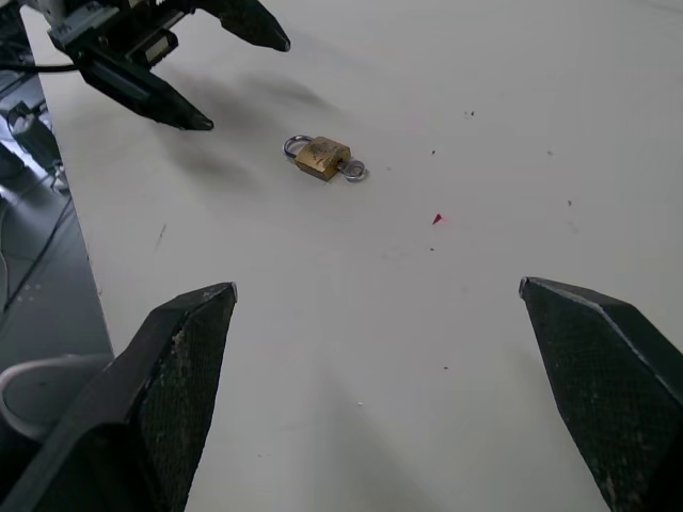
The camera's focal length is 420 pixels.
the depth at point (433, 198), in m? 0.214 metres, roughly.
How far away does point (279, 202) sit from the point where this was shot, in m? Maybe 0.235 metres.
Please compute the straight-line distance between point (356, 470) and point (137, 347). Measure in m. Straight line: 0.104 metres.
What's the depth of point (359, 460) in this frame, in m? Looks like 0.145 metres.
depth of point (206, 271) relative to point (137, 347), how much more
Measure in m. Depth difference is 0.149 metres.
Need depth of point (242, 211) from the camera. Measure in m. 0.236 metres, roughly.
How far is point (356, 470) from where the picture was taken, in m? Around 0.143 metres.
